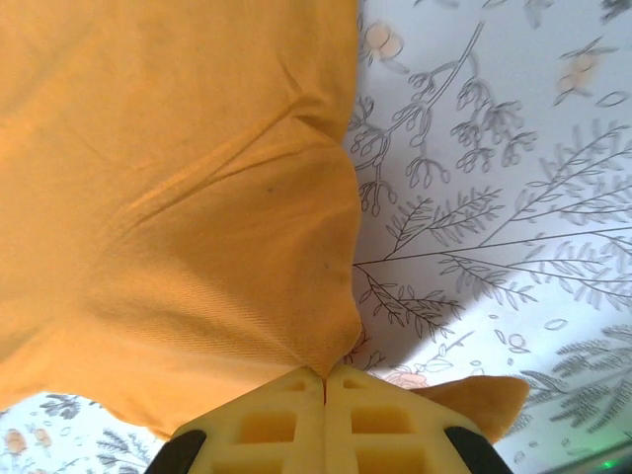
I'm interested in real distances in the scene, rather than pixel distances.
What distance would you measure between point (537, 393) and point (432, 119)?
0.12 metres

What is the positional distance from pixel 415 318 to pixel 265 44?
0.14 m

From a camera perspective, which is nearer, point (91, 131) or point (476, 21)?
point (476, 21)

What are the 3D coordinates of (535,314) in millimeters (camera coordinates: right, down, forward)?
(90, 32, 159)

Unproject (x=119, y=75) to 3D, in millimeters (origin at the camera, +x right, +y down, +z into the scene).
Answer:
(-100, -81, 191)

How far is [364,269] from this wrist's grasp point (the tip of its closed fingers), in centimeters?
8.9

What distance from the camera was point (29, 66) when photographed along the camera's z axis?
0.669 feet

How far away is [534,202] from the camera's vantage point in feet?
0.51

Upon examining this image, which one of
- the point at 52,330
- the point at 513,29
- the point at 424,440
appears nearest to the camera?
the point at 424,440

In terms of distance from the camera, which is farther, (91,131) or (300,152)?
(91,131)

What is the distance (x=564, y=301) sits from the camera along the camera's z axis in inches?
6.13

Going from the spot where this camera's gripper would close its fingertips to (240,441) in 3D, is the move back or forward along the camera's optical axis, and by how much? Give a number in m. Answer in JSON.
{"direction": "back", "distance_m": 0.027}

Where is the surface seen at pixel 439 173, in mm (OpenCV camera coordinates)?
(51, -27, 163)

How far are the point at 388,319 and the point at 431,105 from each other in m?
0.10

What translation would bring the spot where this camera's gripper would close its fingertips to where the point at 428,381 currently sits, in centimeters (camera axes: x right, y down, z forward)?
(4.9, 3.1, 8.2)

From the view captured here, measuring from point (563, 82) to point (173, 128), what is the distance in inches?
6.70

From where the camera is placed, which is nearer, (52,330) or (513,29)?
(513,29)

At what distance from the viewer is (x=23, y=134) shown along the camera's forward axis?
21.1 centimetres

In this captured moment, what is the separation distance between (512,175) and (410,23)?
7.5 centimetres

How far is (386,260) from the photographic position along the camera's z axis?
0.17 metres

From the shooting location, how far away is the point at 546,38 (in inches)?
5.73

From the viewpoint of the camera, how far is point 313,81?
167mm

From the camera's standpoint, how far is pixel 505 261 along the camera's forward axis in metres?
0.16

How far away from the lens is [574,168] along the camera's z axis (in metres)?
0.15

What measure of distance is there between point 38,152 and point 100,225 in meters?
0.06

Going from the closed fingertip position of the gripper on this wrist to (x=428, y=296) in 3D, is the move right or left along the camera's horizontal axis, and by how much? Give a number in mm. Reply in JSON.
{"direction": "right", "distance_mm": 47}

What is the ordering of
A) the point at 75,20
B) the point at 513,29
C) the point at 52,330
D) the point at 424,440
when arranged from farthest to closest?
the point at 52,330
the point at 75,20
the point at 513,29
the point at 424,440
